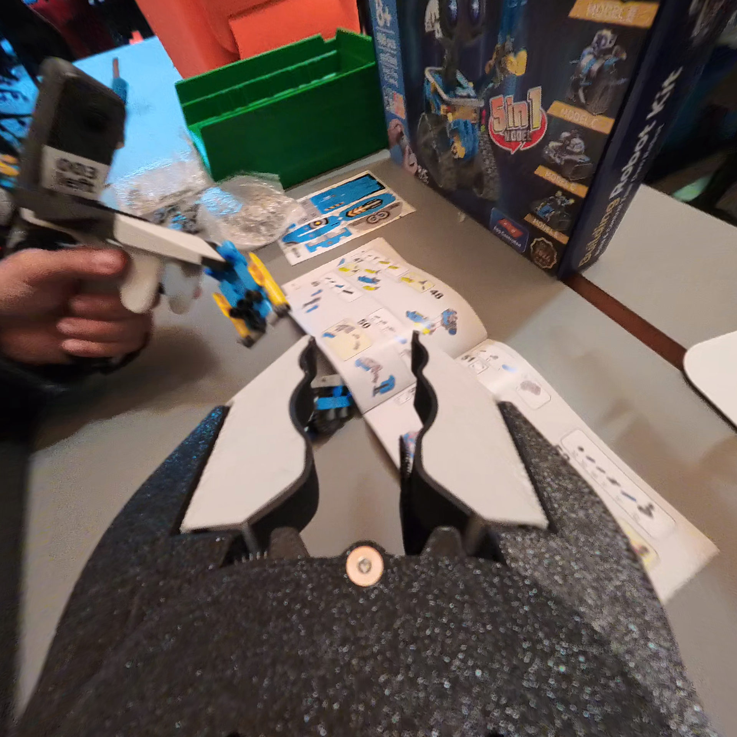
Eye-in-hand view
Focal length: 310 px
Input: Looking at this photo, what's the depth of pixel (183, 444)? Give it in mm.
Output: 79 mm
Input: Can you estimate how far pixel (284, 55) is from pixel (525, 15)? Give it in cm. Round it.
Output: 46 cm
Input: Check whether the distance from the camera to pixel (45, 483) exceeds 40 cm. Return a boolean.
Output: false
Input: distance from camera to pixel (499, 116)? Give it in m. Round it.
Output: 0.26 m
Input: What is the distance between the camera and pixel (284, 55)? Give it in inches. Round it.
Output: 19 in
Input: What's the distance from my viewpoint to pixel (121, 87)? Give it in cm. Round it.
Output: 87 cm
